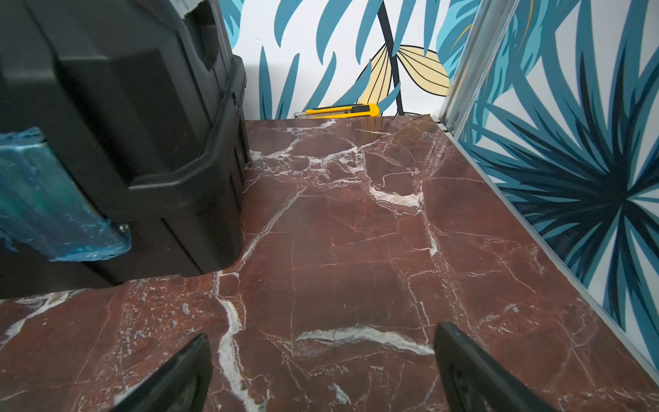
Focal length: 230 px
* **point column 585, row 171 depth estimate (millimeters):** 259
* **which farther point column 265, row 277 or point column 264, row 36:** point column 264, row 36
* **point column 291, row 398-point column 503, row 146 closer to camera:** point column 291, row 398
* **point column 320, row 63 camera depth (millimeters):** 385
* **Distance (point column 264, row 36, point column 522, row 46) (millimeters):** 371
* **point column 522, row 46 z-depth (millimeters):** 320
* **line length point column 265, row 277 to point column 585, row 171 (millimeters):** 363
